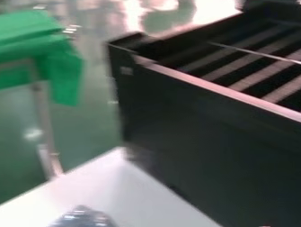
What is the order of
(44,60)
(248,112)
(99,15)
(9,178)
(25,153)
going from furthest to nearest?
1. (99,15)
2. (25,153)
3. (9,178)
4. (44,60)
5. (248,112)

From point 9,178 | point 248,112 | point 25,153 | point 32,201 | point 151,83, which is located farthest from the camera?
point 25,153

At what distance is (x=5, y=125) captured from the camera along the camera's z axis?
6.757 feet

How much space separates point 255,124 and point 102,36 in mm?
3324

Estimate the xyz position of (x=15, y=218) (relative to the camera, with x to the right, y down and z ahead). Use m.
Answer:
(-0.159, 0.124, 0.409)

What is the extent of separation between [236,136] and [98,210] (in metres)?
0.194

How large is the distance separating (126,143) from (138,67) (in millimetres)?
133

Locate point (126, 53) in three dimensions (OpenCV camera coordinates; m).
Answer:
(-0.028, -0.068, 0.400)

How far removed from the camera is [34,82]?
4.481ft

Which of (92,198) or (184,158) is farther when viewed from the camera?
(92,198)

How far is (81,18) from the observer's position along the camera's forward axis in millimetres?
4094

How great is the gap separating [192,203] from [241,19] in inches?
11.60

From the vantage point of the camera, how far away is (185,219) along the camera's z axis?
0.397 m

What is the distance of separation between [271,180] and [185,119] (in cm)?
9.8

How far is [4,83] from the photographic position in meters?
1.497

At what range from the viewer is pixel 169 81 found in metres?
0.356

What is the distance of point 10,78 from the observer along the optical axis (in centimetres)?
149.3

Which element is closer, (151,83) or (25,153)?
(151,83)

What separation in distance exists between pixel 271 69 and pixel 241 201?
0.506 feet

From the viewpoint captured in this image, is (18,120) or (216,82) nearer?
(216,82)

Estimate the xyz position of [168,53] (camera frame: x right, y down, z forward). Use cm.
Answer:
(2.3, -7.9, 47.0)

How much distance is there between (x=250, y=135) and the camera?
0.977 feet

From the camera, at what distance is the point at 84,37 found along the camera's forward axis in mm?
3472
